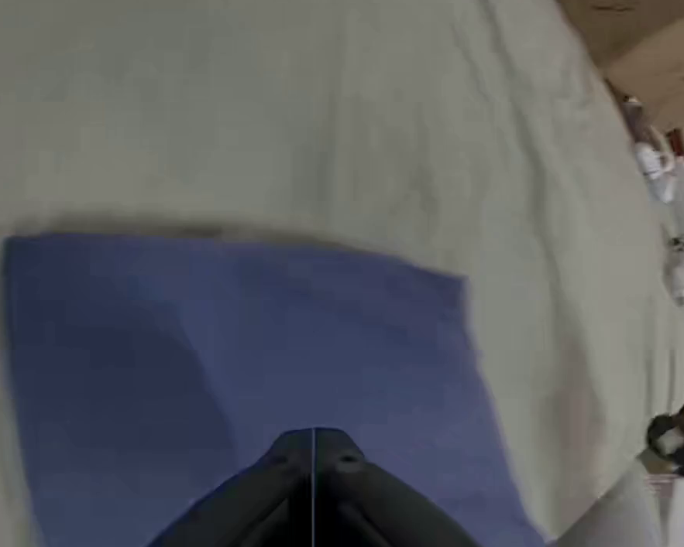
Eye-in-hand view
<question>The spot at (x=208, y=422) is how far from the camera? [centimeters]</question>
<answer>That's 17.4cm.</answer>
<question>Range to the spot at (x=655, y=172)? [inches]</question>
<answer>Roughly 25.9in.</answer>
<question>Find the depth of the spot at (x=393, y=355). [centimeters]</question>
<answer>23.5cm.</answer>
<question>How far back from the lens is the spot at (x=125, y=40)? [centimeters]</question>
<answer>It's 19.8cm away.</answer>
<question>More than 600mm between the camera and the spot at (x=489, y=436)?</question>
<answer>no</answer>
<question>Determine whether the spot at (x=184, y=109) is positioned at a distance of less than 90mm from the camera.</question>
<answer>no</answer>
